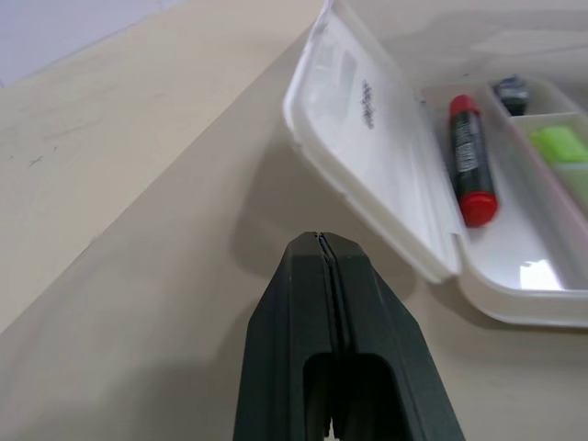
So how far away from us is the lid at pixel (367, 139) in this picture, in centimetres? about 14.1 centimetres
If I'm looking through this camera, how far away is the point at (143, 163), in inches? about 10.0 inches
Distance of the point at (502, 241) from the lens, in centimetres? about 15.4 centimetres
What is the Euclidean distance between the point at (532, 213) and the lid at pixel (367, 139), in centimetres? about 8.9 centimetres
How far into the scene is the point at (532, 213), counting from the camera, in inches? about 6.4 inches
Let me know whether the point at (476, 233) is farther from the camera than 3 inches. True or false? true
